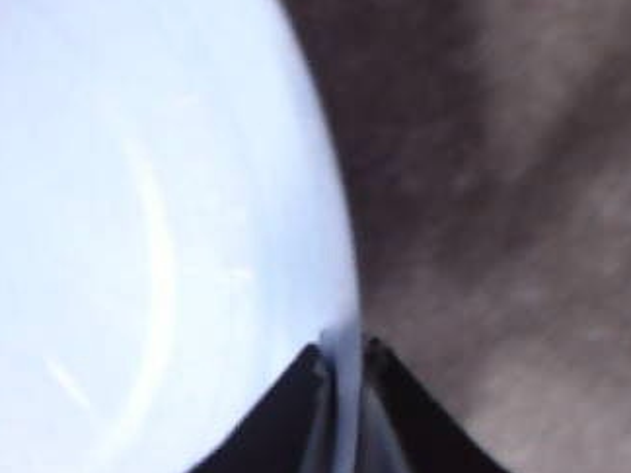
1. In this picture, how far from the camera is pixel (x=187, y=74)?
137 mm
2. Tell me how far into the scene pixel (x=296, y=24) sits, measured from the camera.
134 mm
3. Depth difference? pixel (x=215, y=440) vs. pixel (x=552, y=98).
27 mm
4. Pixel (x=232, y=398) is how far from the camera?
148 mm
